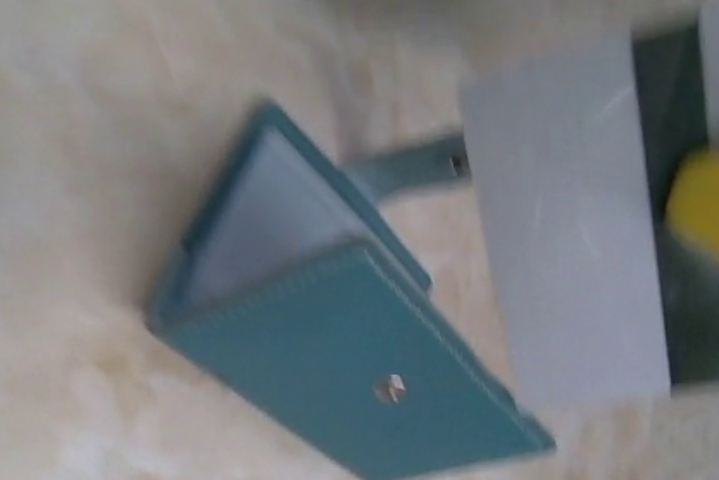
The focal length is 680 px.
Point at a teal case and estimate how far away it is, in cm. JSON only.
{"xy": [311, 341], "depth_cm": 17.2}
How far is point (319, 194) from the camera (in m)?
0.227
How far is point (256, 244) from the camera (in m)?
0.214
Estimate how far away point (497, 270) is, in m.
0.160
